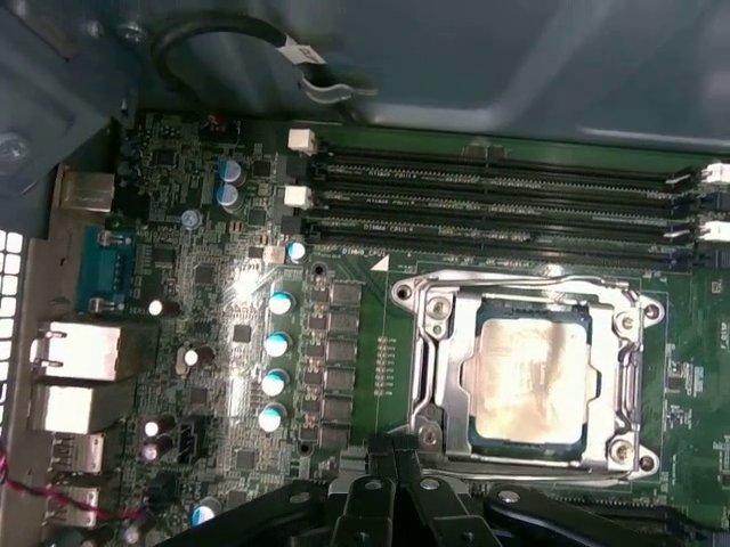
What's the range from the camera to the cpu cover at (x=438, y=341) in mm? Measured from the camera, the cpu cover at (x=438, y=341) is 165 millimetres away.
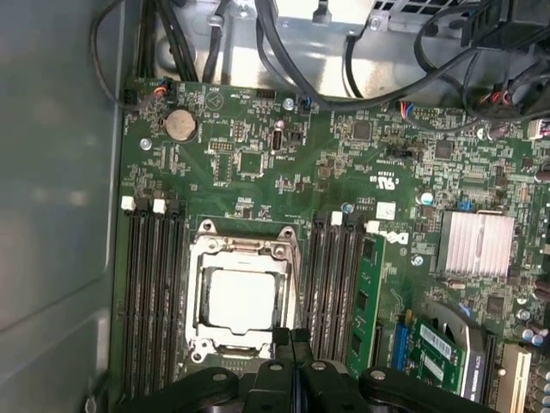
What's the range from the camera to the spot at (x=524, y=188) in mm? Measured from the camera, the spot at (x=524, y=188) is 238 millimetres away.
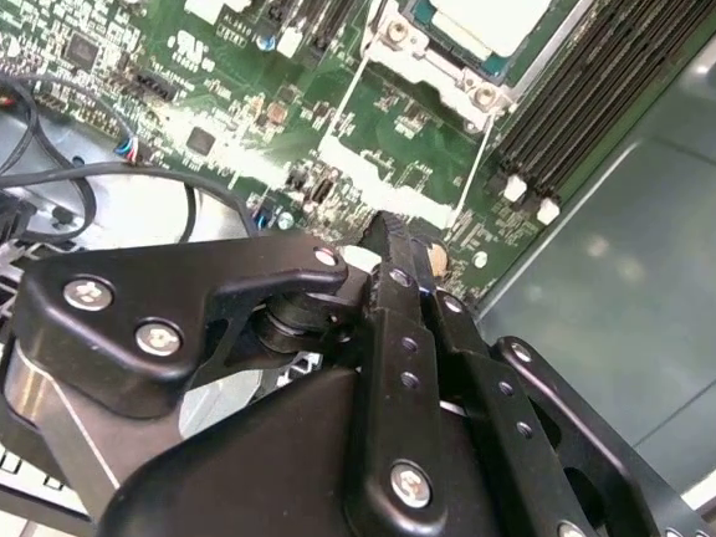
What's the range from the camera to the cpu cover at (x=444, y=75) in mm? Measured from the camera, the cpu cover at (x=444, y=75) is 208 millimetres away.
